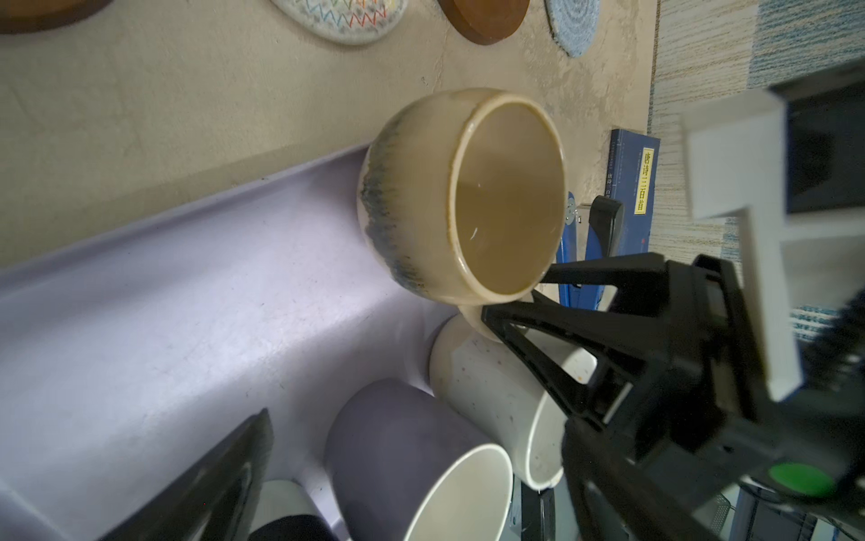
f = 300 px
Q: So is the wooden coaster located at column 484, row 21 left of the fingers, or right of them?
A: Right.
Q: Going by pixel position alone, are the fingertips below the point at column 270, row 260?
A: Yes.
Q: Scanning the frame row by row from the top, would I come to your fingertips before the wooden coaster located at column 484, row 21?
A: No.
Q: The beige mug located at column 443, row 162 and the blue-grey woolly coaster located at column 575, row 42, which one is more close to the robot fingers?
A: The beige mug — that one's closer.
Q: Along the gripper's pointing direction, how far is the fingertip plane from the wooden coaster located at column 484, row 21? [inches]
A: Something like 8 in.
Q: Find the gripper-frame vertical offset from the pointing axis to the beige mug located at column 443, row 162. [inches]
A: The TCP, moving up or down in the gripper's own frame to center on the beige mug located at column 443, row 162, needs to go 3 in up.
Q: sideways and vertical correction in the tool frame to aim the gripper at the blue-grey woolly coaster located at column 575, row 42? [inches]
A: You'd move 6 in to the right and 5 in up.
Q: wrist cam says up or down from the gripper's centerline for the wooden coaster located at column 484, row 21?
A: In the picture, up.
